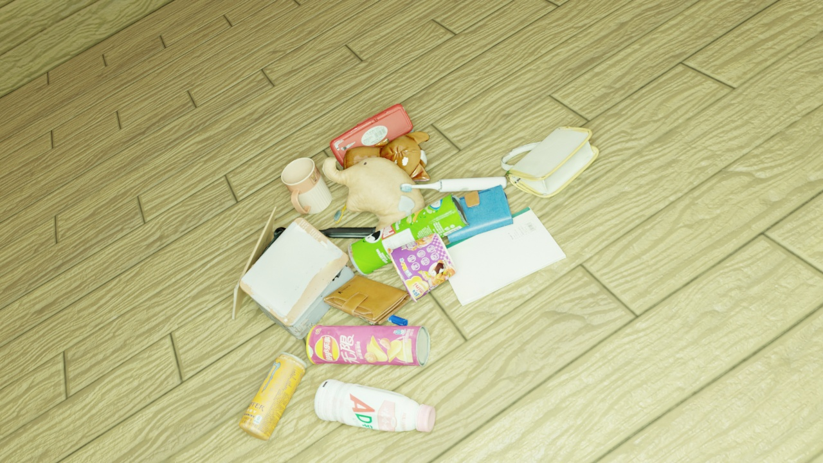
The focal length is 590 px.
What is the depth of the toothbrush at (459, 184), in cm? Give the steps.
Opposite edges: (400, 187), (507, 183)
Physical size parallel to the image plane ~ 21.7 cm
Size in pixels = sqrt((507 - 400)**2 + (187 - 183)**2) = 107 px
Depth = focal length * physical size / size in pixels = 590 * 21.7 / 107 = 119.7 cm
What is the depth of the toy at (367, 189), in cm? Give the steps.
Opposite edges: (323, 162), (424, 205)
Physical size parallel to the image plane ~ 22.7 cm
Size in pixels = sqrt((424 - 323)**2 + (205 - 162)**2) = 110 px
Depth = focal length * physical size / size in pixels = 590 * 22.7 / 110 = 121.8 cm
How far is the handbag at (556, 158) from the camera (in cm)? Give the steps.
Opposite edges: (506, 177), (591, 135)
Physical size parallel to the image plane ~ 19.5 cm
Size in pixels = sqrt((591 - 506)**2 + (177 - 135)**2) = 95 px
Depth = focal length * physical size / size in pixels = 590 * 19.5 / 95 = 121.1 cm
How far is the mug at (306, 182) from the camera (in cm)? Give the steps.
Opposite edges: (293, 160), (319, 212)
Physical size parallel to the image plane ~ 13.3 cm
Size in pixels = sqrt((319 - 293)**2 + (212 - 160)**2) = 58 px
Depth = focal length * physical size / size in pixels = 590 * 13.3 / 58 = 135.3 cm
